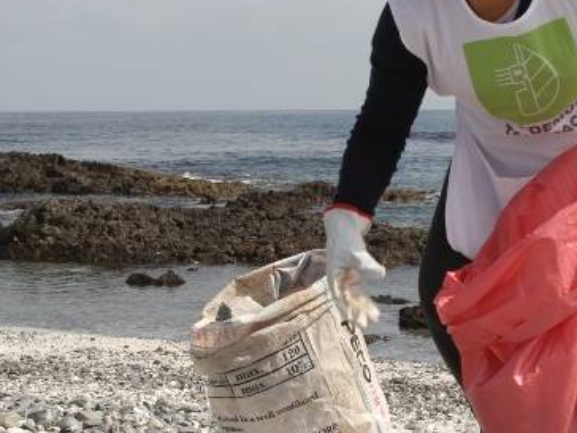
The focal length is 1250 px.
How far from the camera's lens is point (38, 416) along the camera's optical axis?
5282 millimetres

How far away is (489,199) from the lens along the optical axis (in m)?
3.49

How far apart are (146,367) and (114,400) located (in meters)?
2.10

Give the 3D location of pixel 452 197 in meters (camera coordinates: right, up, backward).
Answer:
(0.47, 0.05, -3.53)

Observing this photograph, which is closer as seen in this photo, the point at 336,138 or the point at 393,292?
the point at 393,292

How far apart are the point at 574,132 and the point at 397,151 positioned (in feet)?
1.76

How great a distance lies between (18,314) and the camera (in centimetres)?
1275

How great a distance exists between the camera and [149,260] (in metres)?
17.1

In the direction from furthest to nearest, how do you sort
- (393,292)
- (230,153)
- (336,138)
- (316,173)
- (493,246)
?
(336,138) → (230,153) → (316,173) → (393,292) → (493,246)

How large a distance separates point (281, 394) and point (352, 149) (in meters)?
0.75

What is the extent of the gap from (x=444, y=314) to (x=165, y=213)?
17573 millimetres

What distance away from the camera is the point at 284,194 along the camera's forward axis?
81.8ft

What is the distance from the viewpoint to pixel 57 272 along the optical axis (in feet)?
53.5

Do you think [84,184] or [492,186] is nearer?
[492,186]

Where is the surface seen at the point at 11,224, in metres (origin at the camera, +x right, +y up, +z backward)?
(-3.91, -0.11, -18.22)

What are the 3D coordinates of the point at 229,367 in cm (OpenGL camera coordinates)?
(-17, -44, -372)

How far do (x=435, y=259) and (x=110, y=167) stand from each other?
27504mm

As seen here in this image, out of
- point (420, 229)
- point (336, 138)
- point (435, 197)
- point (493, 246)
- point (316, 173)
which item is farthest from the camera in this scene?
point (336, 138)

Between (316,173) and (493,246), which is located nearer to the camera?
(493,246)

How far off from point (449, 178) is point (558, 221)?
0.53m

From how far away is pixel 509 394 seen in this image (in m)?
3.10

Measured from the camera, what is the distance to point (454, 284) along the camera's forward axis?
3284 millimetres

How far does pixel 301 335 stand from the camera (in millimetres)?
3640
